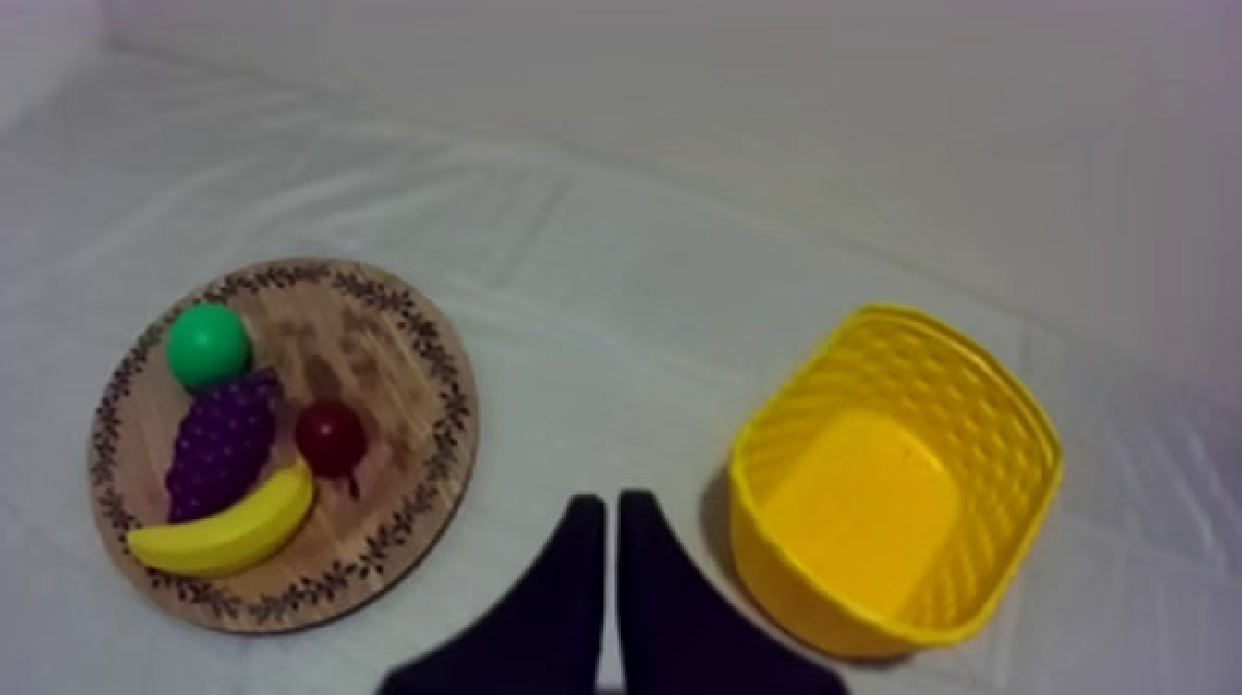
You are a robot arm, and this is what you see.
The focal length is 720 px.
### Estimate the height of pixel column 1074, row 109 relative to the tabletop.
It's 20.7 cm up.

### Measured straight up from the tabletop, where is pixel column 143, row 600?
Its height is 0.0 cm.

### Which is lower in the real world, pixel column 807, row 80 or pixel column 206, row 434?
Pixel column 206, row 434 is lower.

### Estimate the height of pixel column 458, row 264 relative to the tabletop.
Its height is 0.0 cm.

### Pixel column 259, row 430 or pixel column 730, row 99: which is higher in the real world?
It's pixel column 730, row 99.

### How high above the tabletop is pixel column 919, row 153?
It's 11.1 cm up.

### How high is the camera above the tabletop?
The camera is at 43.8 cm.

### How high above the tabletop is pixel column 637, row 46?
It's 12.4 cm up.

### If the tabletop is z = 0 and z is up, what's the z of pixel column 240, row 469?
Its height is 2.6 cm.

